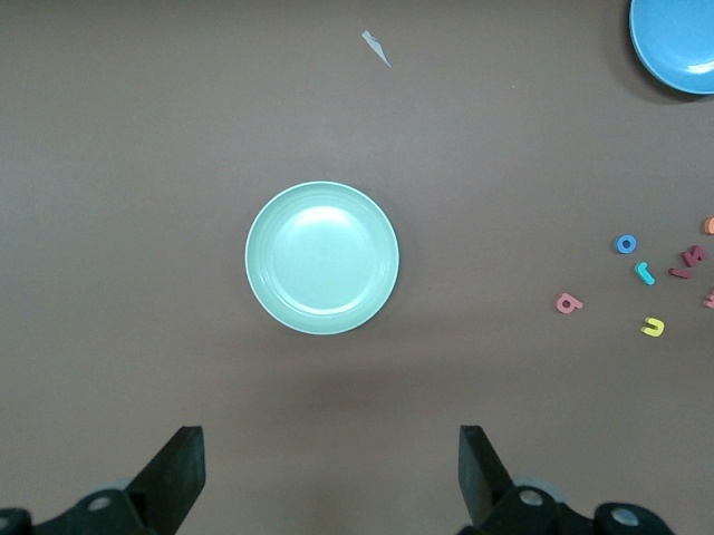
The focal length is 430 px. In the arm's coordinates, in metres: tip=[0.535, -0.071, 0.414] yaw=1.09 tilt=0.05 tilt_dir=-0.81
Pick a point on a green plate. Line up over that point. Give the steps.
Green plate: pixel (322, 259)
Spot straight below the gripper: (358, 276)
Error right in the image ≈ -0.046 m
Error up in the image ≈ 0.024 m
Image right, in the arm's axes = (cos(yaw), sin(yaw)) = (cos(1.09), sin(1.09)) = (0.462, 0.887)
Image up, in the arm's axes = (-sin(yaw), cos(yaw)) = (-0.887, 0.462)
Move = error right × image right + error up × image up = -0.046 × (0.462, 0.887) + 0.024 × (-0.887, 0.462) = (-0.043, -0.030) m
New position = tip + move = (0.535, -0.071) + (-0.043, -0.030) = (0.492, -0.101) m
Distance to move = √((-0.043)² + (-0.030)²) = 0.052 m
Lined up before the move (within 0.02 m)? 0.052 ≥ 0.02, so no
